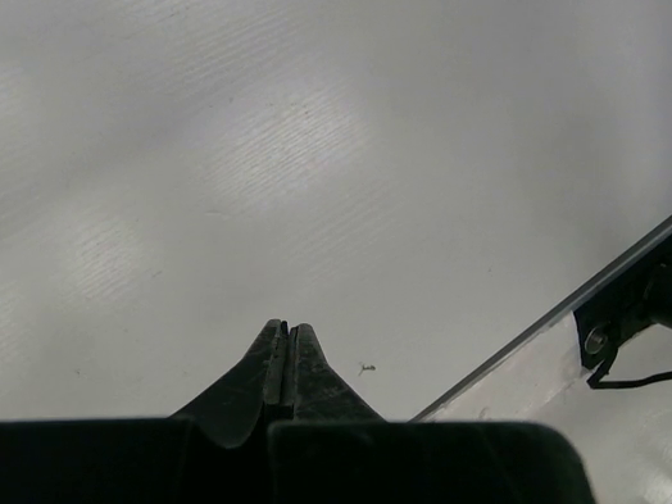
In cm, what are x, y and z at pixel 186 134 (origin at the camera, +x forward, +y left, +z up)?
(23.5, 7.1, 5.5)

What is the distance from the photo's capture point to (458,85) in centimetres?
30.3

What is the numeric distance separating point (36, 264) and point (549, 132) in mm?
326

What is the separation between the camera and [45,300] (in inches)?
8.89

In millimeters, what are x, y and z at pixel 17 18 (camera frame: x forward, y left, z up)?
(189, 123, 90)

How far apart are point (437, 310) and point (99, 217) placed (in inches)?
9.09

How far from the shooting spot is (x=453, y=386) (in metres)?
0.395

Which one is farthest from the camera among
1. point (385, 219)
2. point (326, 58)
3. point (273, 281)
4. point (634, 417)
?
point (634, 417)

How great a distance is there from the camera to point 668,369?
1.902 ft

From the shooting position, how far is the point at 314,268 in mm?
295

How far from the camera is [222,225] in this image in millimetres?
258

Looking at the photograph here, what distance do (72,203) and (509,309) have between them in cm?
31.8

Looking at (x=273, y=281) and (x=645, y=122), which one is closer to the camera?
(x=273, y=281)

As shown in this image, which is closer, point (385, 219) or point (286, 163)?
point (286, 163)

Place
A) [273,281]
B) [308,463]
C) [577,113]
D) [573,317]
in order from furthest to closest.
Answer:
[573,317] > [577,113] > [273,281] > [308,463]

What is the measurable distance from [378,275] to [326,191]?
70 mm

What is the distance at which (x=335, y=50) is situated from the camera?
0.848 feet

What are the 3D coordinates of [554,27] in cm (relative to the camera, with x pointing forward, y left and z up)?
(32.6, -13.8, 14.2)

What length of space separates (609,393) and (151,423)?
0.591 metres

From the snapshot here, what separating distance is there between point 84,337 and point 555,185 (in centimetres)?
32.9

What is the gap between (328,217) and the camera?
0.288 metres

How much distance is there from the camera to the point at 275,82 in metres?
0.248

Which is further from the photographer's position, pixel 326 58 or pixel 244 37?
pixel 326 58
